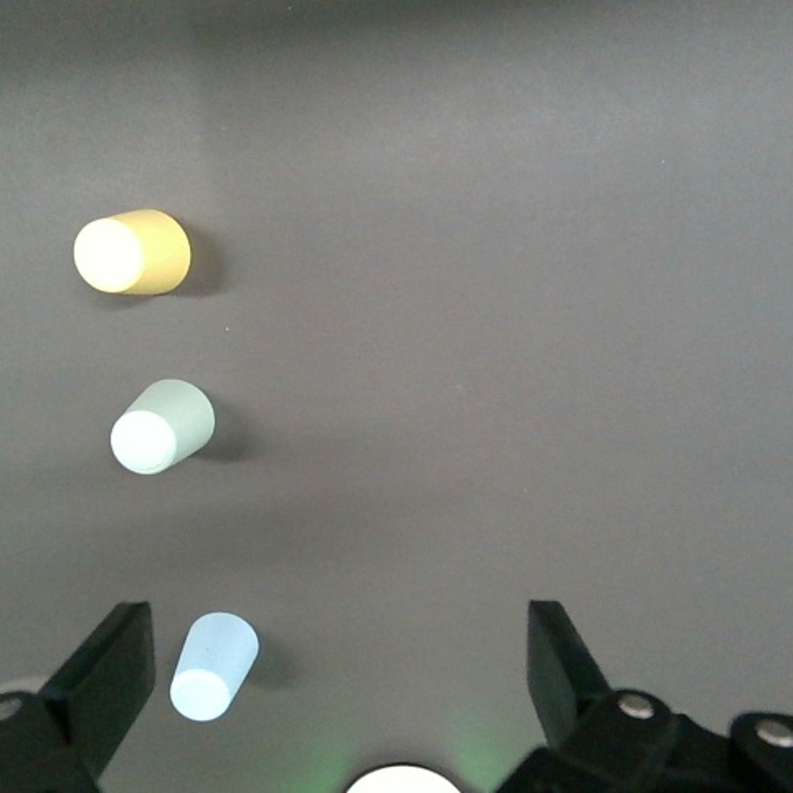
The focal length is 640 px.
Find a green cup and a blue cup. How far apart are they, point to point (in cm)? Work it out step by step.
Green cup: at (162, 427), depth ≈ 52.7 cm
Blue cup: at (213, 664), depth ≈ 60.3 cm
Difference across the image ≈ 23.0 cm
Depth difference = 60.3 − 52.7 = 7.6 cm
Distance = √(difference across the image² + depth difference²) = √(23.0² + 7.6²) = 24.2 cm
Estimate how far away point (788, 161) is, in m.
0.542
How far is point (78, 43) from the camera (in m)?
0.536
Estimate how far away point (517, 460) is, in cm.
61.8
